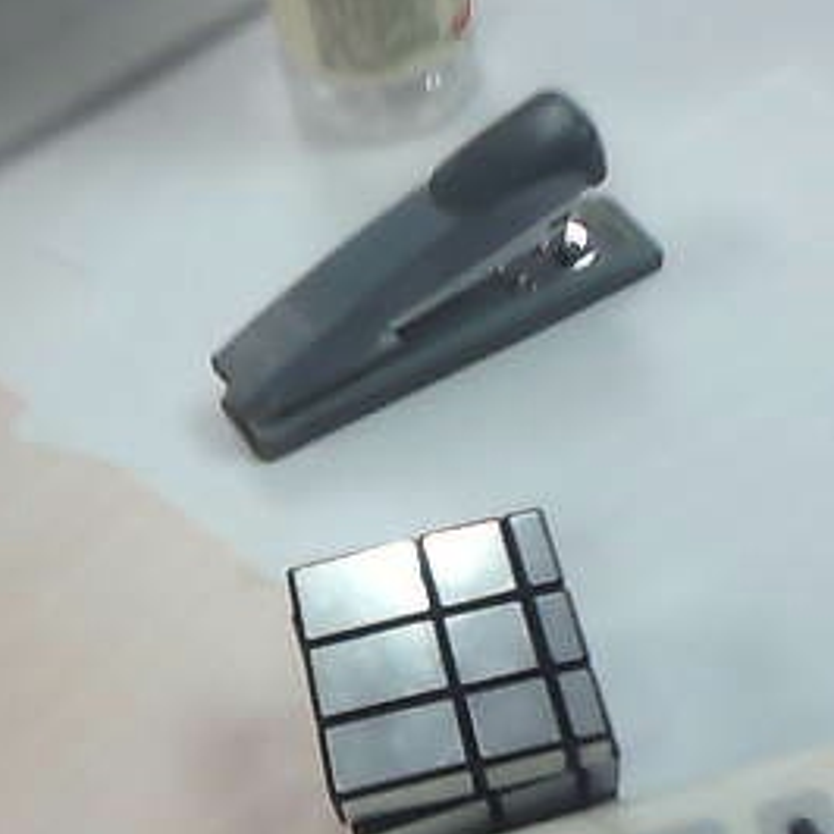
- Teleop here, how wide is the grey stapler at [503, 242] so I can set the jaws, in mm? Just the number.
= 49
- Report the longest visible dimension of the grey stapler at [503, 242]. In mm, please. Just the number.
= 116
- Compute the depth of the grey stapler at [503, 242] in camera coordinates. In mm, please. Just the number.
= 388
